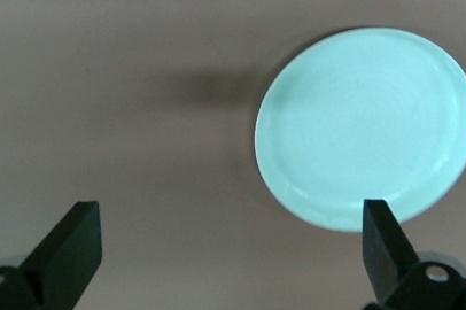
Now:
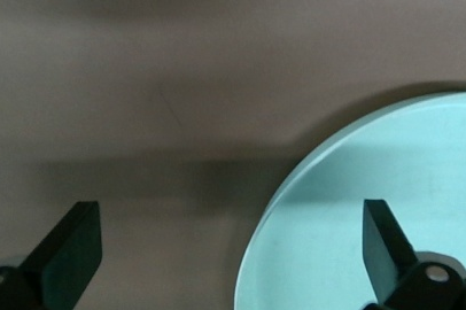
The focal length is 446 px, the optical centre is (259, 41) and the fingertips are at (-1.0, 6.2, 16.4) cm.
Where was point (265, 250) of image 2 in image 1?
[267, 127]
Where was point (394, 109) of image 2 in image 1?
[326, 41]
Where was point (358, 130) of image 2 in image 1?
[309, 54]
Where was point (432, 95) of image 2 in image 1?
[347, 32]
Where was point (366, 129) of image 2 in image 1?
[314, 53]
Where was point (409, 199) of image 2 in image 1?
[346, 93]
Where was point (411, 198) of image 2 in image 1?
[347, 92]
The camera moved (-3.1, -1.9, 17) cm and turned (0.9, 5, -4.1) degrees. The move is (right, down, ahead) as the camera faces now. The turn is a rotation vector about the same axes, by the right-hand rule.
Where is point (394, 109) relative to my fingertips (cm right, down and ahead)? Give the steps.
In image 1: (326, 41)
Lens distortion: small
Without the rotation = (326, 41) rotated by (-0.9, -5, 4.1) degrees = (286, 51)
Parallax in x = 286 - 394 = -108 px
Pixels from centre = 286 - 259 = 27 px
Depth = (focal length × move right - pixels from centre × move ahead) / parallax = (446 × (-3.1) - 27 × 17) / (-108) = (-1382.6 - 459) / (-108) = -1841.6 / (-108) = 17.1 cm
Right of the camera = (x - centre x) × depth / focal length = (394 - 259) × 17.1 / 446 = 5.2 cm
Down from the camera = (y - centre y) × depth / focal length = (109 - 41) × 17.1 / 446 = 2.6 cm
From the fingertips = (right, down, depth) - fingertips = (5.2, 2.6, 17.1) - (-1.0, 6.2, 16.4) = (6.2, -3.6, 0.7) cm
Is that point where the fingertips would close? no
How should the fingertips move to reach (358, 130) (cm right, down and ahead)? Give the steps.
In image 1: (309, 54)
Lens distortion: small
Without the rotation = (309, 54) rotated by (-0.9, -5, 4.1) degrees = (269, 63)
Parallax in x = 269 - 358 = -89 px
Pixels from centre = 269 - 259 = 10 px
Depth = (focal length × move right - pixels from centre × move ahead) / parallax = (446 × (-3.1) - 10 × 17) / (-89) = (-1382.6 - 170) / (-89) = -1552.6 / (-89) = 17.4 cm
Right of the camera = (x - centre x) × depth / focal length = (358 - 259) × 17.4 / 446 = 3.9 cm
Down from the camera = (y - centre y) × depth / focal length = (130 - 41) × 17.4 / 446 = 3.5 cm
From the fingertips = (right, down, depth) - fingertips = (3.9, 3.5, 17.4) - (-1.0, 6.2, 16.4) = (4.9, -2.7, 1.0) cm
Is that point where the fingertips would close? no
